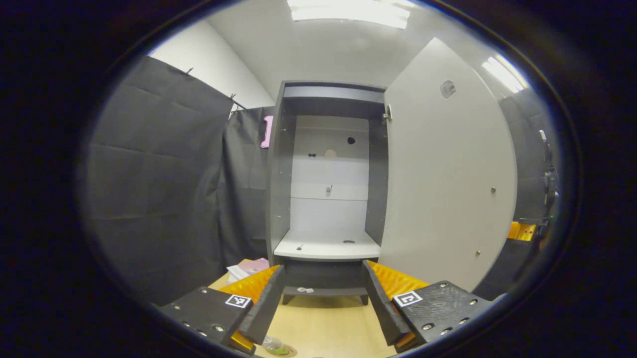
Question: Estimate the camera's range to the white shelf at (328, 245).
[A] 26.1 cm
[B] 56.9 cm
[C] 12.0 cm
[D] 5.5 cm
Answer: B

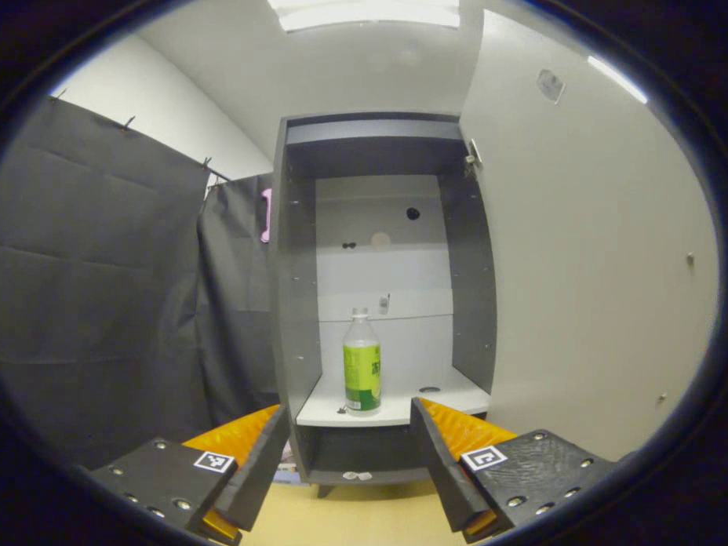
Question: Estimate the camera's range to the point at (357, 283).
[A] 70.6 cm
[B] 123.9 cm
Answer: A

